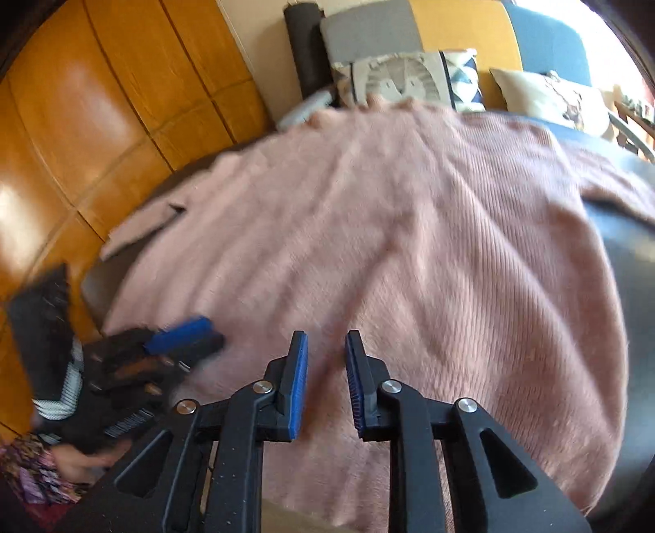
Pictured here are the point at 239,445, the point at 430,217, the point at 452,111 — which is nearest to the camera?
the point at 239,445

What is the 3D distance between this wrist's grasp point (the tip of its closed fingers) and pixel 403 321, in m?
0.04

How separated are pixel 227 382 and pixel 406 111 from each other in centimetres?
41.6

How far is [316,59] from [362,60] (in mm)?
254

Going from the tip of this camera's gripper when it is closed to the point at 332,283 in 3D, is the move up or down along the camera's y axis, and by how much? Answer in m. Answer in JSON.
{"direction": "up", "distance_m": 0.030}

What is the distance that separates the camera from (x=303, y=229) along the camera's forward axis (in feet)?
0.69

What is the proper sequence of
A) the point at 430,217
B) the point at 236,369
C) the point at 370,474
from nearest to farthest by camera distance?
the point at 370,474
the point at 236,369
the point at 430,217

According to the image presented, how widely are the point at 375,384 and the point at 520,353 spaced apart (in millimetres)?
85

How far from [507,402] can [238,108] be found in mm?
1387

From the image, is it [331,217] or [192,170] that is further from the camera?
[192,170]

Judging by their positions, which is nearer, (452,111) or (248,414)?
(248,414)

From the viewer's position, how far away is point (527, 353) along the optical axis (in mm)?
93

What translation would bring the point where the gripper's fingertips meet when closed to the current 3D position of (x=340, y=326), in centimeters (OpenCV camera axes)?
(0.9, -0.6, 1.1)

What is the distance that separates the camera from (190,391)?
0.14 metres

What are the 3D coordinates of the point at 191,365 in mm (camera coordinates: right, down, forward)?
(-90, 64, 148)

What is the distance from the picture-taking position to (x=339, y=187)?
0.774 feet

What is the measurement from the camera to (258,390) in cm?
7.3

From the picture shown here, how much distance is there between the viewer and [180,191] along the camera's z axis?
0.45m

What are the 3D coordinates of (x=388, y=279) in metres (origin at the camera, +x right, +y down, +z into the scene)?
(0.040, 0.004, 0.150)

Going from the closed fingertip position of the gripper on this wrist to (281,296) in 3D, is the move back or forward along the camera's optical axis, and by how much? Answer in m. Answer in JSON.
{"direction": "forward", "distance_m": 0.042}

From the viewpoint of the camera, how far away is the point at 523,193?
0.15 m

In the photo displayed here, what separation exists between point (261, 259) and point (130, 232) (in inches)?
16.64

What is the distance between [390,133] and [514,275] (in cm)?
24.8

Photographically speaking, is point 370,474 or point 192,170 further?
point 192,170

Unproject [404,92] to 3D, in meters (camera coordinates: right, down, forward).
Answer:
(0.255, -0.569, 0.619)

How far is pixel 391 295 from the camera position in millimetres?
142

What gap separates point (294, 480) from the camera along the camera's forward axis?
0.306ft
